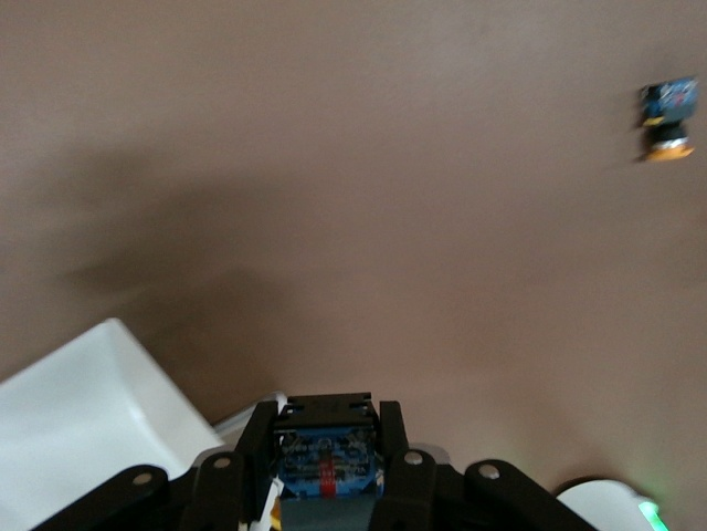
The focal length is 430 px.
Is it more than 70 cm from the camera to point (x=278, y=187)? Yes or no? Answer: No
